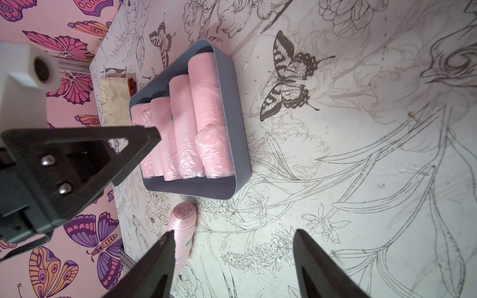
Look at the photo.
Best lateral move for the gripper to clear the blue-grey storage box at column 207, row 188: right.
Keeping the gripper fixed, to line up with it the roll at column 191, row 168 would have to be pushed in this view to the right.
